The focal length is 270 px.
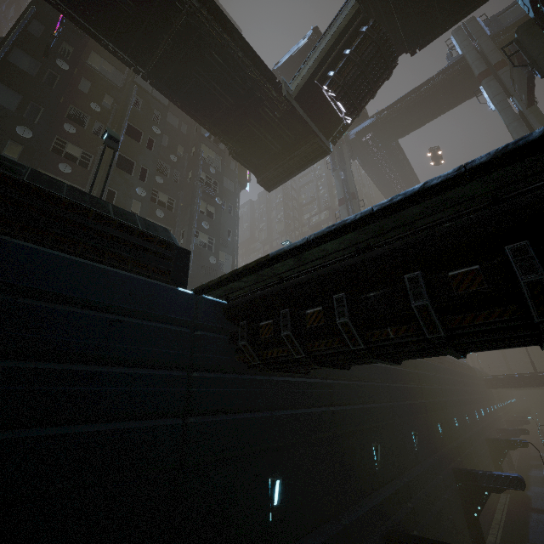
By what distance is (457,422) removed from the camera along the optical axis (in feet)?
77.3

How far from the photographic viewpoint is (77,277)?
195 inches

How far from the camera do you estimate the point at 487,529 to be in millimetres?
20938

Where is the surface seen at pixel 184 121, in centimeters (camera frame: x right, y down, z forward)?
(-833, -1428, 2575)

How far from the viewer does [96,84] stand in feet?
64.7

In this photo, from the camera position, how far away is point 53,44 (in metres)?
16.6

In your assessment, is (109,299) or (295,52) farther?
(295,52)

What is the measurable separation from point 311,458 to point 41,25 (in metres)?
26.9

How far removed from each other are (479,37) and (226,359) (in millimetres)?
39511

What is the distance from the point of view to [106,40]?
1381 centimetres

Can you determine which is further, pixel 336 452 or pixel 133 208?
pixel 133 208

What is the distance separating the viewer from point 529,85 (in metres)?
20.3

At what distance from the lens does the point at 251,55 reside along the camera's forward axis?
15281 millimetres

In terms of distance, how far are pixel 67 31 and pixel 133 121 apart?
608cm

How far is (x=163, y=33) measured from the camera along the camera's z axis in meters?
13.6

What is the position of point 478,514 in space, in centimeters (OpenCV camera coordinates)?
(1278, 1499, 1680)

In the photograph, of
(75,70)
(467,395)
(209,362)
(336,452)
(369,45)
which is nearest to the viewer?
(209,362)

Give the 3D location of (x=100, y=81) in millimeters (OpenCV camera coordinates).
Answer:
(-12653, -14097, 20094)

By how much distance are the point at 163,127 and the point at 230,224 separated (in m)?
9.55

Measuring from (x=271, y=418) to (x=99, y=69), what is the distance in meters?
26.7

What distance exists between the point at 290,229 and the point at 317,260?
6040 cm

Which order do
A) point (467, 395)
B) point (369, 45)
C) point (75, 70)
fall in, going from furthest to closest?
point (467, 395)
point (75, 70)
point (369, 45)

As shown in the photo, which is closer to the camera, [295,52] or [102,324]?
[102,324]
